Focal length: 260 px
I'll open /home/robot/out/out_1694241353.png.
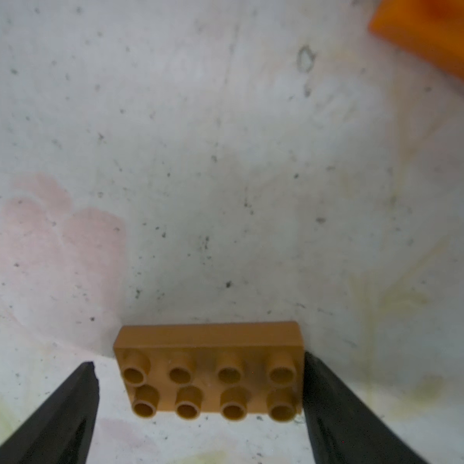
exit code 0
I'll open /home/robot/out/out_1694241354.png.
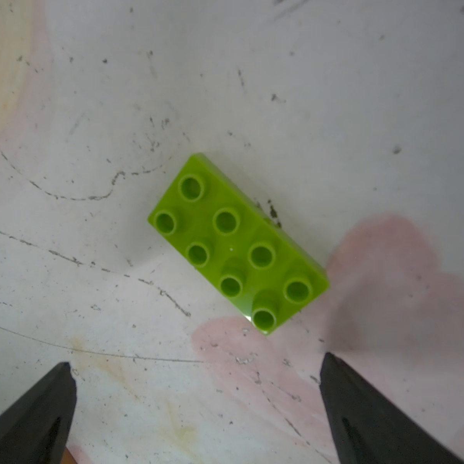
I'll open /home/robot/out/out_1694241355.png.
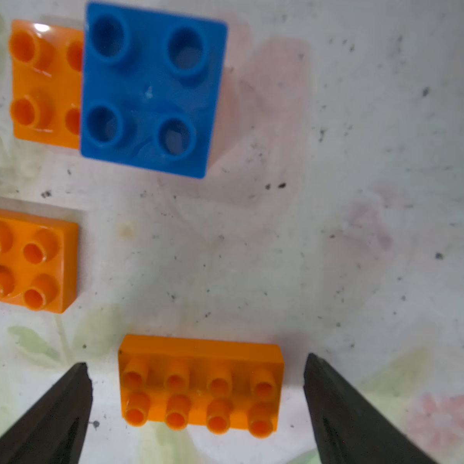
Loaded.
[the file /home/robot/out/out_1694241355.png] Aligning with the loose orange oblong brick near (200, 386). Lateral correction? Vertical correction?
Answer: 1 mm right, 9 mm down
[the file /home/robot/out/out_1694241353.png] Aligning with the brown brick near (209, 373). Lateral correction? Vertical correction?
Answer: 4 mm right, 4 mm up
